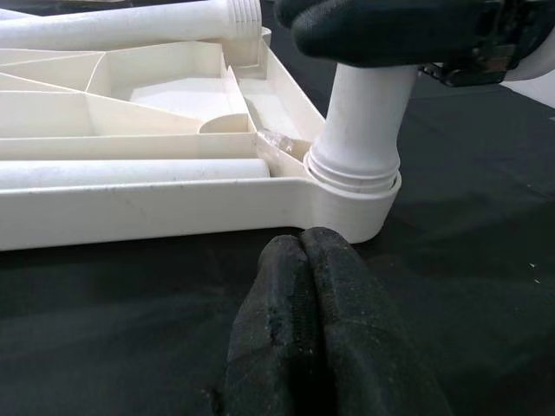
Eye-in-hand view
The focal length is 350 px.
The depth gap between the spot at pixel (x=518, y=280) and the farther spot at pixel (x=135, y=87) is 121 millimetres.
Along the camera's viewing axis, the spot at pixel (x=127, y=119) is 201 millimetres out.
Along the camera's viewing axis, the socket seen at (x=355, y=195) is 155 millimetres out.
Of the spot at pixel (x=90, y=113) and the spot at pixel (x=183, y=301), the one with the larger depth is the spot at pixel (x=90, y=113).
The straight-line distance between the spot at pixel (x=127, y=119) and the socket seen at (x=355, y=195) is 136 millimetres.
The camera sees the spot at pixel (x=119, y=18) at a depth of 291 millimetres.
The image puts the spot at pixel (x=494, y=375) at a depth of 132 millimetres.
